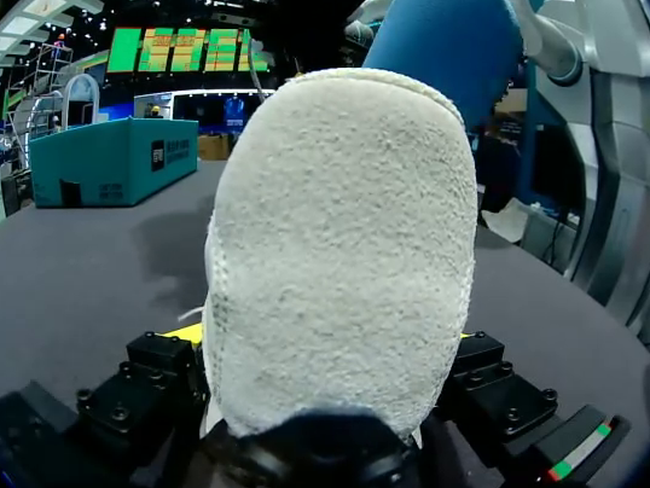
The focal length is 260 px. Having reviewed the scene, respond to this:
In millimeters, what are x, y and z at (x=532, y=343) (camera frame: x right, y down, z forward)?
(158, 79, 137)

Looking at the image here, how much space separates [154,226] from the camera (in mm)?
268

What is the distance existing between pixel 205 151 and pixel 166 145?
2.769m

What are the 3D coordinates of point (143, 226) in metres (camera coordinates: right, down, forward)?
(-0.229, -0.019, 0.263)

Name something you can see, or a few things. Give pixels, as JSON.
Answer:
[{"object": "insole", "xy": [445, 27]}]

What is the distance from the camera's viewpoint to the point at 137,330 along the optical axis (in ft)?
0.402

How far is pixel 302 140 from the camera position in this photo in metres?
0.047

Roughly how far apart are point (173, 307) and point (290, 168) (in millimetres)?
154

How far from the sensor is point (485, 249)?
308 mm

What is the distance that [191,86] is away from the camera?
13.342 feet

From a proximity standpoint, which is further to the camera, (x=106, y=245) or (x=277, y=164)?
(x=106, y=245)

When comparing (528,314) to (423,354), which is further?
(528,314)

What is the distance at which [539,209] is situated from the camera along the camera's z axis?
881 mm

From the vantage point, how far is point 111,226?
248 mm

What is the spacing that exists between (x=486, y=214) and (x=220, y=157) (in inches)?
121.97

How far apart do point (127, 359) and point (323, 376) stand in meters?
0.128

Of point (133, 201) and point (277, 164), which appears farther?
point (133, 201)

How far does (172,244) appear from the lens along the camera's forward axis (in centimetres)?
23.3
